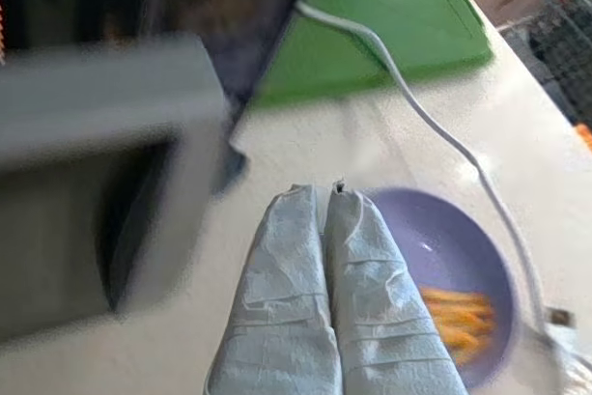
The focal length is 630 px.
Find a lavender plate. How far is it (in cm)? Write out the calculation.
Location: (450, 252)
Endpoints: (430, 286), (498, 251)
Span in pixels = sqrt((498 - 430)^2 + (286 - 251)^2) = 76 px
Real span ≈ 7.3 cm
Depth = focal length * real span / span in pixels = 630 * 7.3 / 76 = 60.5 cm
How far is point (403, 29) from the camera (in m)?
0.718
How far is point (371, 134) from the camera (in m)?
0.650
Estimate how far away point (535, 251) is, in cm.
63.4
